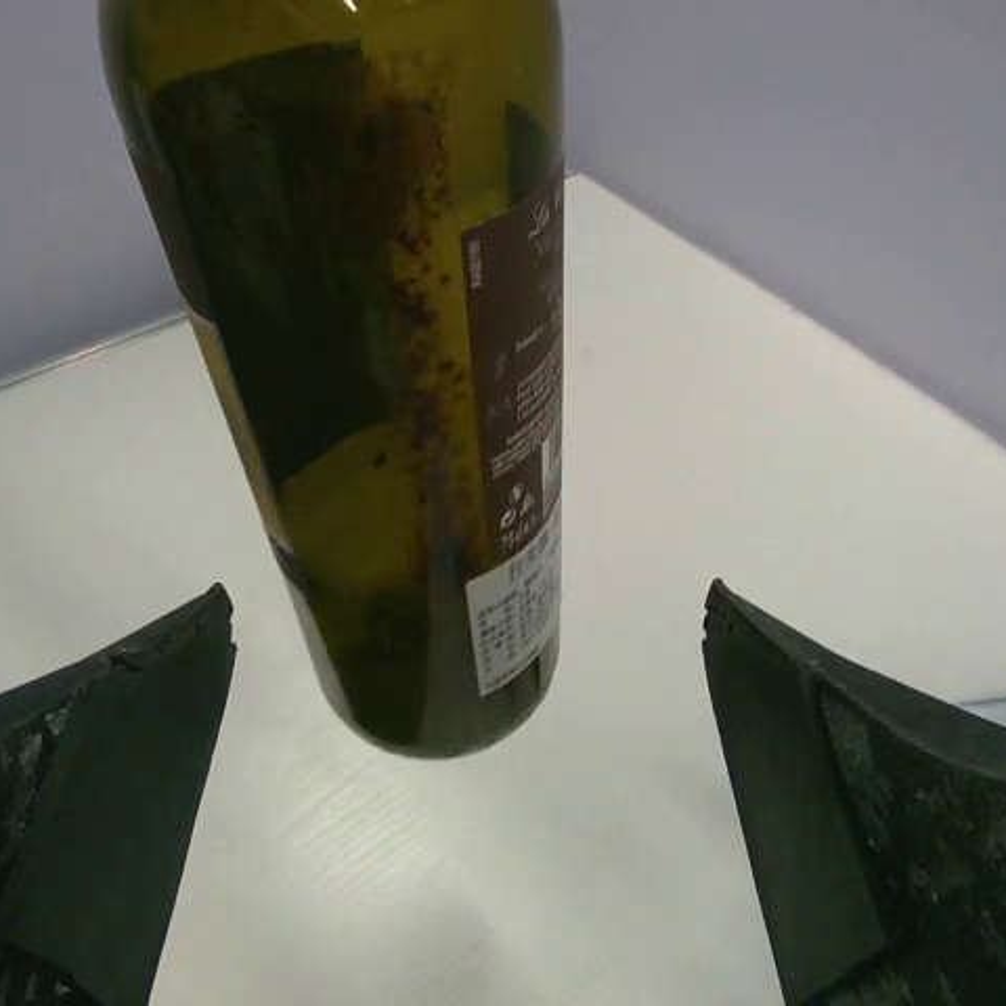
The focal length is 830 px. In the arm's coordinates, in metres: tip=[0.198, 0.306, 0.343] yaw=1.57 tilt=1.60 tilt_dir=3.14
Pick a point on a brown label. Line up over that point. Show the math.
Brown label: pixel (516, 250)
Spot straight below the gripper: (445, 1000)
Gap right in the image ~ 0.005 m
Gap up in the image ~ 0.025 m
Image right, in the arm's axes = (cos(yaw), sin(yaw)) = (cos(1.57), sin(1.57)) = (0.001, 1.000)
Image up, in the arm's axes = (-sin(yaw), cos(yaw)) = (-1.000, 0.001)
Move = gap right * image right + gap up * image up = 0.005 * (0.001, 1.000) + 0.025 * (-1.000, 0.001) = (-0.025, 0.005) m
Goal = tip + move = (0.198, 0.306) + (-0.025, 0.005) = (0.173, 0.311) m
Distance to move = sqrt((-0.025)**2 + 0.005**2) = 0.025 m
Lined up already (within 0.02 m)? 0.025 >= 0.02, so no
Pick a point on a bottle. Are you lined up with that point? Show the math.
Bottle: pixel (348, 162)
Spot straight below the gripper: (445, 1000)
Gap right in the image ~ -0.018 m
Gap up in the image ~ 0.019 m
Image right, in the arm's axes = (cos(yaw), sin(yaw)) = (cos(1.57), sin(1.57)) = (0.001, 1.000)
Image up, in the arm's axes = (-sin(yaw), cos(yaw)) = (-1.000, 0.001)
Move = gap right * image right + gap up * image up = -0.018 * (0.001, 1.000) + 0.019 * (-1.000, 0.001) = (-0.019, -0.018) m
Goal = tip + move = (0.198, 0.306) + (-0.019, -0.018) = (0.179, 0.288) m
Distance to move = sqrt((-0.019)**2 + (-0.018)**2) = 0.026 m
Lined up (within 0.02 m)? 0.026 >= 0.02, so no
